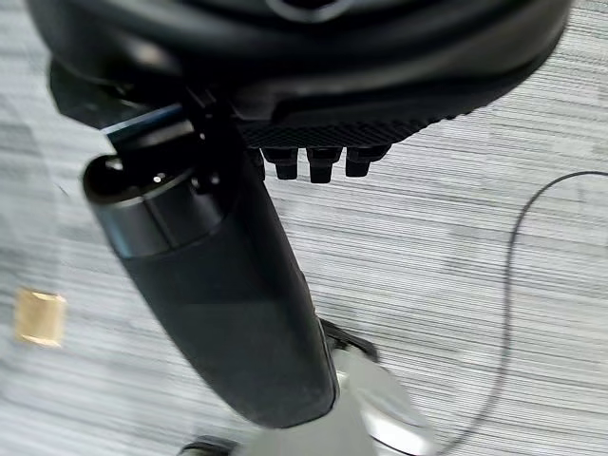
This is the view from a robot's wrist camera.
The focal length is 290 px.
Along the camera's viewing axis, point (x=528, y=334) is 587 mm out.
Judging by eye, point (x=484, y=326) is 597 mm from the camera.
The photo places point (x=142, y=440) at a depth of 634 mm.
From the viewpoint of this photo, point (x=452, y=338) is 603 mm away.
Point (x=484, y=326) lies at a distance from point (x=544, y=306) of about 124 mm.
